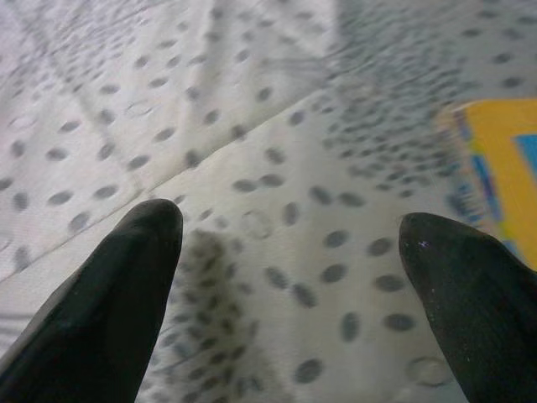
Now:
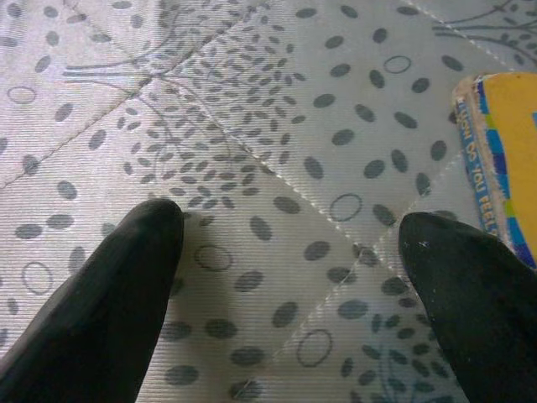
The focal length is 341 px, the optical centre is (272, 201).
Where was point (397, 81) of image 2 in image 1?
out of view
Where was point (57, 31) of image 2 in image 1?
[251, 32]
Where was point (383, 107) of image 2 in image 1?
out of view
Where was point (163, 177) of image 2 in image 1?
[359, 154]
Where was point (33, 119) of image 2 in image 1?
[238, 98]
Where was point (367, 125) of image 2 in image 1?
out of view
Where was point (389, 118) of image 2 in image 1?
out of view
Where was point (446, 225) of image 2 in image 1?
on the gripper
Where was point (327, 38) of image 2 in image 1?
[494, 55]
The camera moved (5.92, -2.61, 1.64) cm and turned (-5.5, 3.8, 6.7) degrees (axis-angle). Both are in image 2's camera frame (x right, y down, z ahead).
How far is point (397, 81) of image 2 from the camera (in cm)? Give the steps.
In image 1: out of view, so can't triangulate
Estimated depth ≈ 12.6 cm
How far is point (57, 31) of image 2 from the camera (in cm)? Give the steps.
In image 1: (251, 32)
Lens distortion: small
Without the rotation = (251, 32) rotated by (5.5, -3.8, -6.7) degrees = (204, -7)
Shift in x = 204 - 57 = 147 px
Pixels from centre = 204 - 272 = -68 px
Depth = (focal length × move right - pixels from centre × move ahead) / shift = (341 × 5.92 - (-68) × 1.64) / 147 = (2018.72 - (-111.52)) / 147 = 2130.24 / 147 = 14.5 cm
